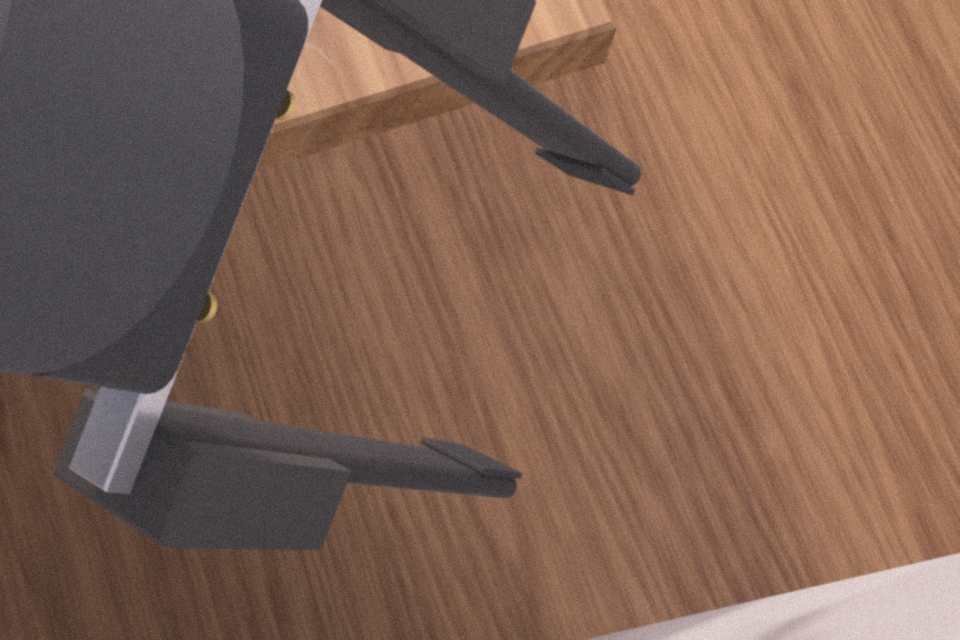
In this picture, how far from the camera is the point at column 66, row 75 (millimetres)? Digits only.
127
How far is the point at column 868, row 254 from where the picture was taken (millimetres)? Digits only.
1223
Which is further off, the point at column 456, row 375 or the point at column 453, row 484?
point at column 456, row 375
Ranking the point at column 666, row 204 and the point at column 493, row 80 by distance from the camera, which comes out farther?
point at column 666, row 204
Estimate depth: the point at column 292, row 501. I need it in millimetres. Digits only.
214
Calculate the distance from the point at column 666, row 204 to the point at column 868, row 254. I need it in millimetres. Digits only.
213
